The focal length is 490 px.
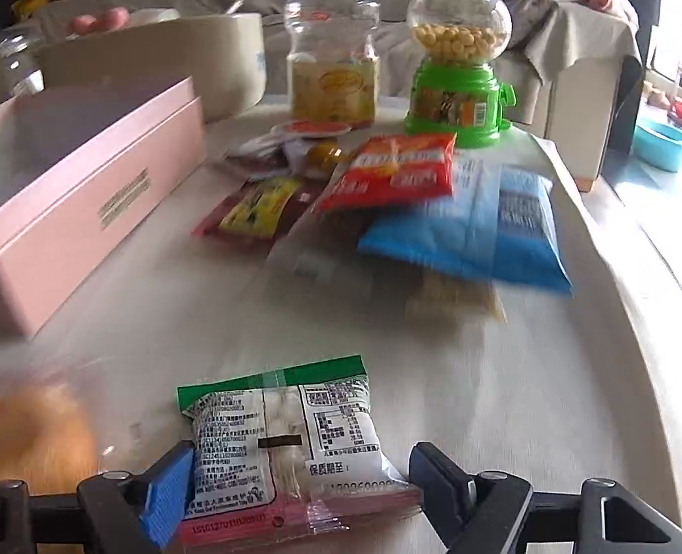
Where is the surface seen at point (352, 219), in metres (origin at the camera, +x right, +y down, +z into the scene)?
(0.006, -0.027, 0.234)

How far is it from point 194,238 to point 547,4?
150.4 centimetres

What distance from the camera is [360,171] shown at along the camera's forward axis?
25.5 cm

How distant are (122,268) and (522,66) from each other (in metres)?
1.448

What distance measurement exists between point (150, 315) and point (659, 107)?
4.071 m

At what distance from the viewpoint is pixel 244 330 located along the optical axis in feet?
0.696

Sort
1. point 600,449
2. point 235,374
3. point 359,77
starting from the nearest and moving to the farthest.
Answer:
point 600,449 < point 235,374 < point 359,77

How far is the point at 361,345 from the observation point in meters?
0.205

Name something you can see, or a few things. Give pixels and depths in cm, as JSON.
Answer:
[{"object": "bun", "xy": [15, 449], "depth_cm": 12.2}, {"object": "beige tub", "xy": [166, 56], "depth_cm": 38.9}, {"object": "blue snack bag", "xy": [468, 221], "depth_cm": 21.5}, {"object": "open pink box", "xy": [68, 232], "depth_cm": 22.1}, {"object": "green candy dispenser", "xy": [454, 81], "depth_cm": 37.4}, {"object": "red-lidded jar", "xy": [331, 49], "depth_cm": 38.2}]

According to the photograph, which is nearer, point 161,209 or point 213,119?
point 161,209

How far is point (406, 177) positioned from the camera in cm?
23.9

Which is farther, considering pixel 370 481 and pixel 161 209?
pixel 161 209

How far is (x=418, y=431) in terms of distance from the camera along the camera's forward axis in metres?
0.170

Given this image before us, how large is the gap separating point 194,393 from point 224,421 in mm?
30

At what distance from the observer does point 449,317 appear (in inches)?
8.65

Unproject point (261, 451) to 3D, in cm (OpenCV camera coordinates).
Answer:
(-2.3, 5.1, 13.7)

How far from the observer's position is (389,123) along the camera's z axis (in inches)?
16.86

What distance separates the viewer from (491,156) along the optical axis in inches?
14.92
